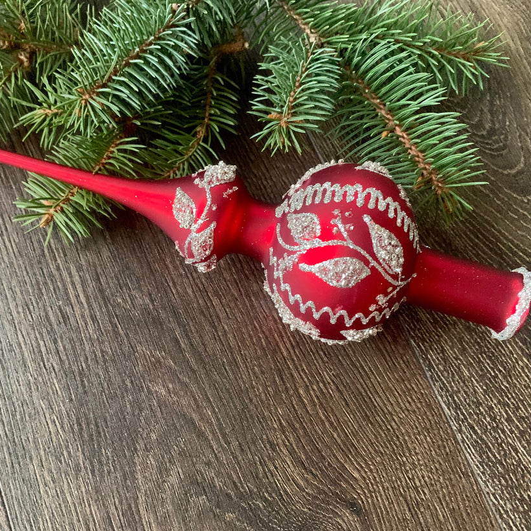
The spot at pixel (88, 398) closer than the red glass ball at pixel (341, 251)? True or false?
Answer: false
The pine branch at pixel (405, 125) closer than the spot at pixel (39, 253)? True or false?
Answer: true
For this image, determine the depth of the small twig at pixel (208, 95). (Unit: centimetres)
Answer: ~38.5 cm
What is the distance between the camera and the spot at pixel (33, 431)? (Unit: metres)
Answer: ~0.401 m
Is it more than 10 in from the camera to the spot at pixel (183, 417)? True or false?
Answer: true
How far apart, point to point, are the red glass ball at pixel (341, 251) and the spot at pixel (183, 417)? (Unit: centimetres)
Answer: ~13.0 cm
